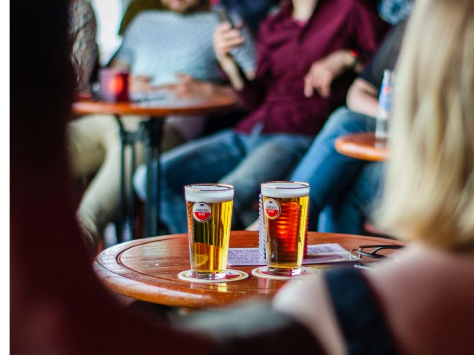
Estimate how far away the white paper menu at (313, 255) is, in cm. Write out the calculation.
Endpoints: (227, 260), (354, 255)
Actual size ≈ 18.5 cm
Size in the image = √((354 - 227)² + (260 - 255)²) = 127 px
Focal length ≈ 1310 px
Distance from the camera = focal length × actual size / size in the image = 1310 × 18.5 / 127 = 190.8 cm
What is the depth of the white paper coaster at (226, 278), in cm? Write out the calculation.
Endpoints: (177, 277), (248, 275)
Actual size ≈ 9.8 cm
Size in the image = √((248 - 177)² + (277 - 275)²) = 71 px
Distance from the camera = focal length × actual size / size in the image = 1310 × 9.8 / 71 = 180.8 cm
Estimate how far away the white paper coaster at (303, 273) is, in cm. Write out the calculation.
Endpoints: (251, 271), (317, 272)
Actual size ≈ 9.2 cm
Size in the image = √((317 - 251)² + (272 - 271)²) = 66 px
Distance from the camera = focal length × actual size / size in the image = 1310 × 9.2 / 66 = 182.6 cm
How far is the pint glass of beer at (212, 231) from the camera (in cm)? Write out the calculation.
Endpoints: (210, 183), (210, 279)
Actual size ≈ 13.2 cm
Size in the image = 279 - 183 = 96 px
Distance from the camera = focal length × actual size / size in the image = 1310 × 13.2 / 96 = 180.1 cm
